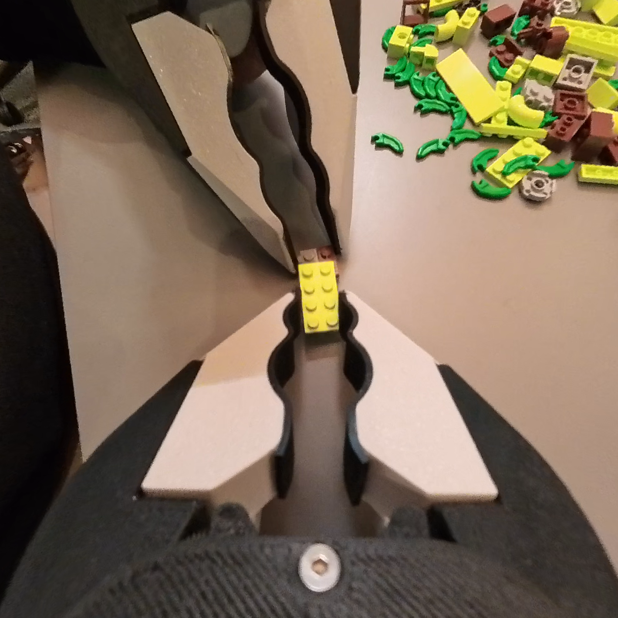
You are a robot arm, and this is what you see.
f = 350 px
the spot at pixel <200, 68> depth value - 5.0 inches.
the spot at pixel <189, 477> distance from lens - 2.6 inches.
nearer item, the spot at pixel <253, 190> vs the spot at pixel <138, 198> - The spot at pixel <253, 190>.
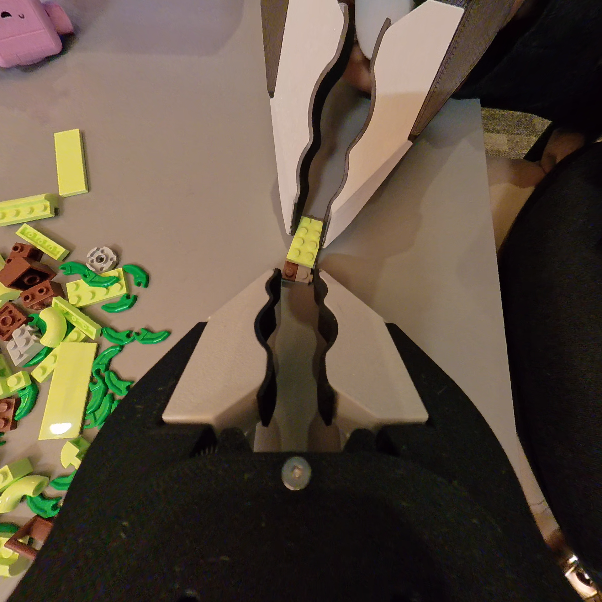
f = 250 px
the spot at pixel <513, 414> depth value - 5.5 inches.
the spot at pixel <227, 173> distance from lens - 6.6 inches.
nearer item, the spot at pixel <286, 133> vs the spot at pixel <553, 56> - The spot at pixel <286, 133>.
